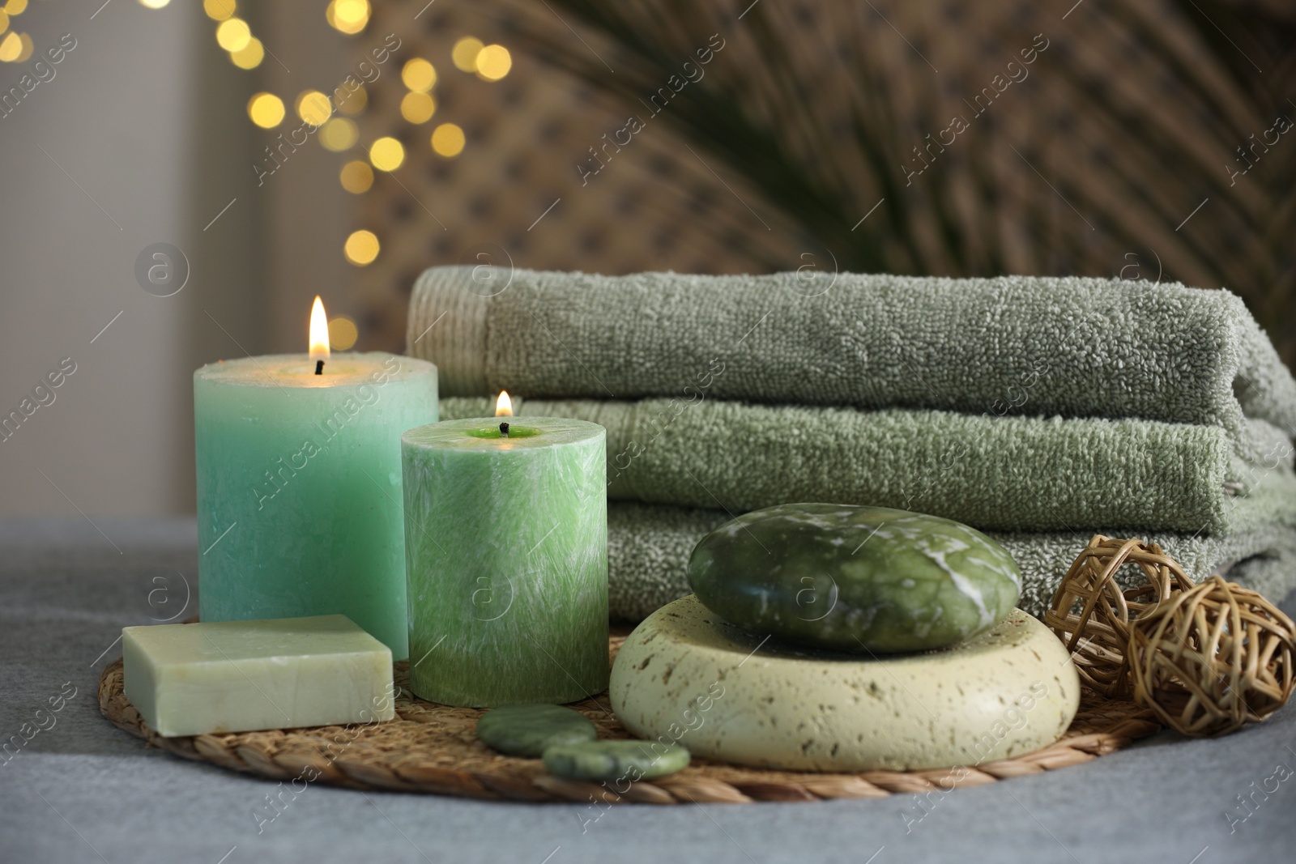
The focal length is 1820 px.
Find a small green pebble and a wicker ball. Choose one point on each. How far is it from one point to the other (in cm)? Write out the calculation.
Small green pebble: at (615, 760), depth ~ 51.8 cm
Wicker ball: at (1110, 608), depth ~ 59.8 cm
Offset in the image plane ~ 16.5 cm
Depth offset = 59.8 - 51.8 = 8.0 cm
Total distance = sqrt(offset in the image plane**2 + depth offset**2) = sqrt(16.5**2 + 8.0**2) = 18.3 cm
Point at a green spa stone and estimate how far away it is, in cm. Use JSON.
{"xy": [854, 576], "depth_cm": 54.6}
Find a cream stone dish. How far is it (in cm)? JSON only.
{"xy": [842, 695], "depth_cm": 53.0}
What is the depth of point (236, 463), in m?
0.634
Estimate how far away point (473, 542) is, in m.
0.590
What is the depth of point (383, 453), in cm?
64.2
